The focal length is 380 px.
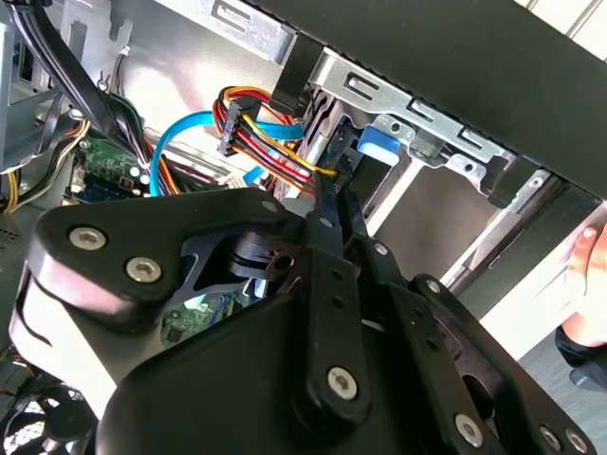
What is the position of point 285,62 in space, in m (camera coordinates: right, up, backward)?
(-0.005, 0.054, -0.123)

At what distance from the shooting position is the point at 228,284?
11.4cm

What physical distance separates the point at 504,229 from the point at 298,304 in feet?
0.365

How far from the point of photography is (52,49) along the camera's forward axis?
15.9 cm

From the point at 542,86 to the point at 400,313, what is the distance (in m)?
0.092

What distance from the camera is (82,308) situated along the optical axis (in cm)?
6.8

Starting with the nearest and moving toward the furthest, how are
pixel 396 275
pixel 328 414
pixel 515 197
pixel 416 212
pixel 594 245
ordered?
1. pixel 328 414
2. pixel 396 275
3. pixel 515 197
4. pixel 416 212
5. pixel 594 245

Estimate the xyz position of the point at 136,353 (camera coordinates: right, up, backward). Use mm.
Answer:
(-30, -23, -68)

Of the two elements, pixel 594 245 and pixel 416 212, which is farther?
pixel 594 245

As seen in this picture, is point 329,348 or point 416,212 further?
point 416,212

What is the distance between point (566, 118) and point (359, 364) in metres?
0.116

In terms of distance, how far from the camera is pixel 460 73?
120mm

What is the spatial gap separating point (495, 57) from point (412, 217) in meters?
0.159

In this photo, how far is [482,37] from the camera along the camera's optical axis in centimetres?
11.5

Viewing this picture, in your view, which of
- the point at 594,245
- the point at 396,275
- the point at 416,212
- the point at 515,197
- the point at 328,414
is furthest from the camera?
the point at 594,245

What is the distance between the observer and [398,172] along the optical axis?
160mm

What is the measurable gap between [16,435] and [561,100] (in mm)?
432

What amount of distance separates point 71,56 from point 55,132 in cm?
10.7

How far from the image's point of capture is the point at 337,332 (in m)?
0.075

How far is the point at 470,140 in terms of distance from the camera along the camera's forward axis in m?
0.136

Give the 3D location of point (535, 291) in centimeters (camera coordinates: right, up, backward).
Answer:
(24.7, -7.0, -39.5)

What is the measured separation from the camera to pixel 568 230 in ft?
0.487

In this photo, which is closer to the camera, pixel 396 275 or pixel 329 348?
pixel 329 348
